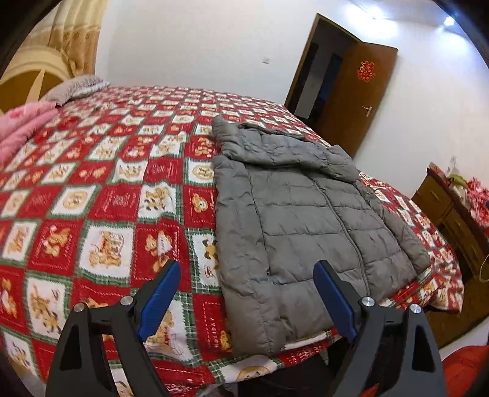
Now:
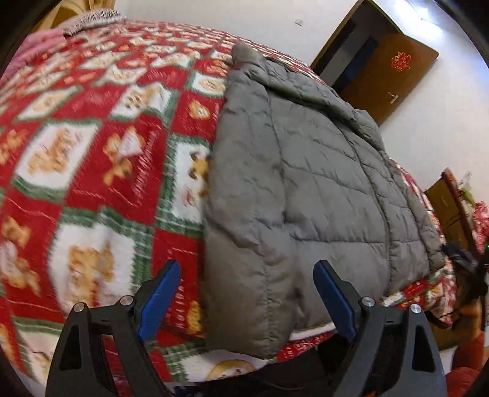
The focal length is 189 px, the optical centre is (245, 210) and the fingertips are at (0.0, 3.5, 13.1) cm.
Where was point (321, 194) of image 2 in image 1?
[295, 249]
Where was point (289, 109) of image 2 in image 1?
[266, 179]
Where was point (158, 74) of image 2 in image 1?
[159, 168]
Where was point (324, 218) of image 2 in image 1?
[298, 266]
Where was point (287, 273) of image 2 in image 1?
[273, 306]
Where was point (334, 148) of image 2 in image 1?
[305, 204]
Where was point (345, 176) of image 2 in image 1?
[315, 227]
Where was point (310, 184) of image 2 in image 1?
[286, 244]
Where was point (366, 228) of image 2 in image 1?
[337, 263]
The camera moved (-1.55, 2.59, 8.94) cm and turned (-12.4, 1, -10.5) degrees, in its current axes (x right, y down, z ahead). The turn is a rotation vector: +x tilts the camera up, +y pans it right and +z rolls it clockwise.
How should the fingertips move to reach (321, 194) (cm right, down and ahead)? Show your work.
Same point in image 1: (295, 249)
Lens distortion: too large to triangulate
Depth by eye ~ 17.3 cm
Right of the camera ~ 7.4 cm
Down from the camera ~ -1.5 cm
Offset = (right, down, depth) - fingertips = (7.4, -1.5, 17.3) - (0.0, 3.5, 13.1) = (7.4, -5.0, 4.2) cm
Between the fingers? no
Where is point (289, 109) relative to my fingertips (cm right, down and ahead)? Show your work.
Same point in image 1: (266, 179)
Lens distortion: too large to triangulate
Depth by eye ~ 24.5 cm
Right of the camera ~ 6.5 cm
Down from the camera ~ -14.9 cm
Offset = (right, down, depth) - fingertips = (6.5, -14.9, 24.5) - (0.0, 3.5, 13.1) = (6.5, -18.4, 11.4) cm
Between the fingers? no
